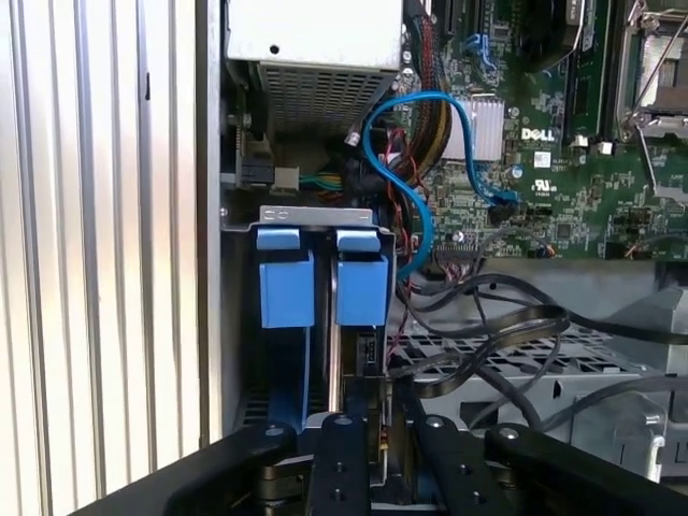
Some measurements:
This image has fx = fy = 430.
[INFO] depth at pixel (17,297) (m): 0.294
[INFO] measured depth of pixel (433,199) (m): 0.310
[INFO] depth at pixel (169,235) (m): 0.307
